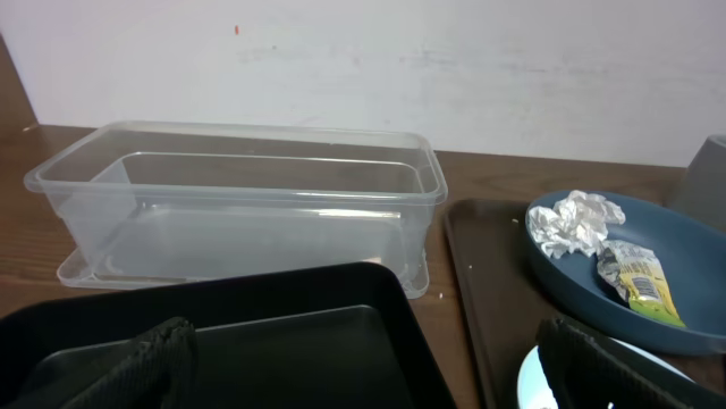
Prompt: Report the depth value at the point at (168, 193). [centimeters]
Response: Around 26.7 cm

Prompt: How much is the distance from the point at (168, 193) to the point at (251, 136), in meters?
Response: Around 0.134 m

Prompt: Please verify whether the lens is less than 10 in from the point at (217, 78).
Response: No

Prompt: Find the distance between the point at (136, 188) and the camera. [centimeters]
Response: Around 26.9 cm

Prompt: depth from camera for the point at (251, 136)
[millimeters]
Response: Around 383 mm

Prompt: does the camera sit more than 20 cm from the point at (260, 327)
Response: Yes

